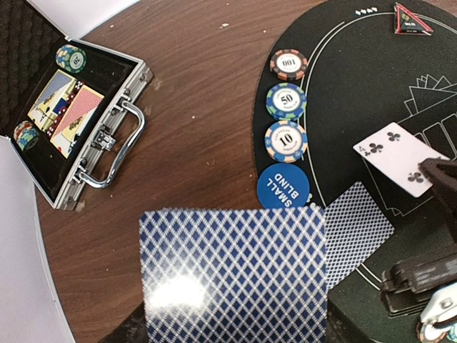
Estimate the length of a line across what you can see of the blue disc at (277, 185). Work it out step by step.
True span ≈ 4.8 cm
Edges: (257, 185), (309, 185)
Span in pixels = 309 - 257 = 52 px
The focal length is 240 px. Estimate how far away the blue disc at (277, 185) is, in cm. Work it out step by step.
Distance from the camera = focal length * true span / span in pixels = 240 * 4.8 / 52 = 22.2 cm
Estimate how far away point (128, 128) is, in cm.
26.8
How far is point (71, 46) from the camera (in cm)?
28.2
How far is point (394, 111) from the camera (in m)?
0.213
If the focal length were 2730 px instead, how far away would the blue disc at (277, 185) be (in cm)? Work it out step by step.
Distance from the camera = focal length * true span / span in pixels = 2730 * 4.8 / 52 = 252.0 cm
